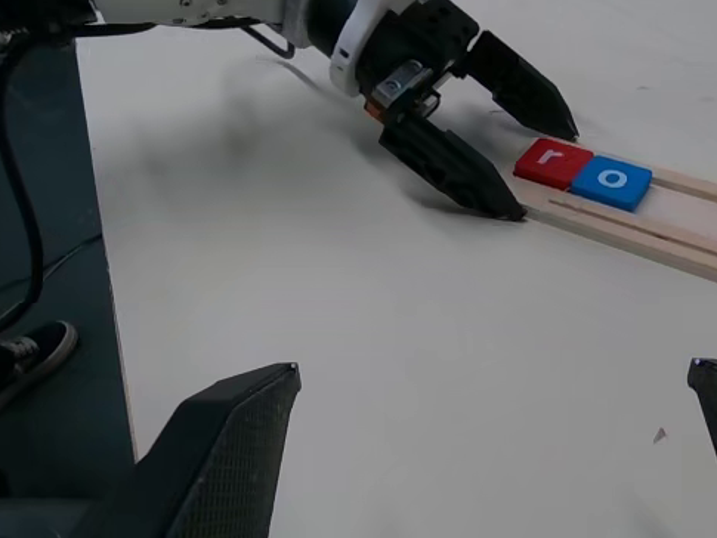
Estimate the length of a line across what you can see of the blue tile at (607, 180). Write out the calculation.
Actual size ≈ 3.1 cm
Edge pixels: (582, 172), (645, 193)
Apparent size = √((645 − 582)² + (193 − 172)²) = 66 px
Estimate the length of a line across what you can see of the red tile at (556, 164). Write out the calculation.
Actual size ≈ 2.8 cm
Edge pixels: (525, 155), (580, 172)
Apparent size = √((580 − 525)² + (172 − 155)²) = 58 px
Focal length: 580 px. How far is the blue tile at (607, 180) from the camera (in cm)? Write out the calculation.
Distance = focal length × actual size ÷ apparent size = 580 × 3.1 ÷ 66 = 27.2 cm
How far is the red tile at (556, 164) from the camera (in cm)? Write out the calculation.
Distance = focal length × actual size ÷ apparent size = 580 × 2.8 ÷ 58 = 28.0 cm
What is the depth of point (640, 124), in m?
0.316
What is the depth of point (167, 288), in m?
0.254
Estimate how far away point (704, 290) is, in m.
0.236
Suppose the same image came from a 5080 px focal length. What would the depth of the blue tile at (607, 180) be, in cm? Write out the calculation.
Distance = focal length × actual size ÷ apparent size = 5080 × 3.1 ÷ 66 = 238.6 cm
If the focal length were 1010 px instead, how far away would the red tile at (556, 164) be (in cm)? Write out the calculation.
Distance = focal length × actual size ÷ apparent size = 1010 × 2.8 ÷ 58 = 48.8 cm
